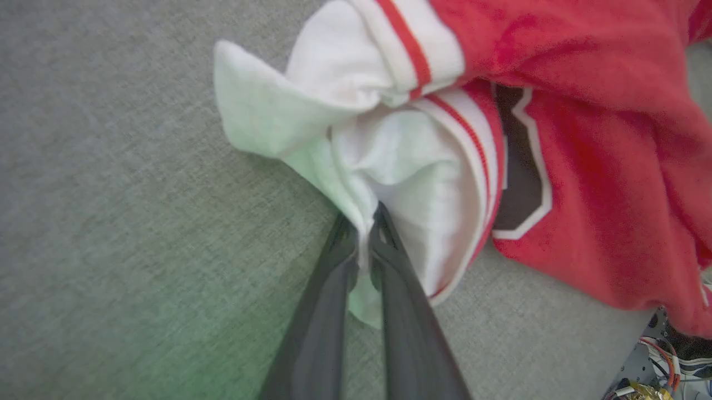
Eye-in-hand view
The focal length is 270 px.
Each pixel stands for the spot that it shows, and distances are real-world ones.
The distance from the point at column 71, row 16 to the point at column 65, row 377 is 101 mm.
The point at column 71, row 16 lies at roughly 74 mm from the camera.
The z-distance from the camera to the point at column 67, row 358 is 66 mm.
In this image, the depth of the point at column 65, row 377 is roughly 66 mm.
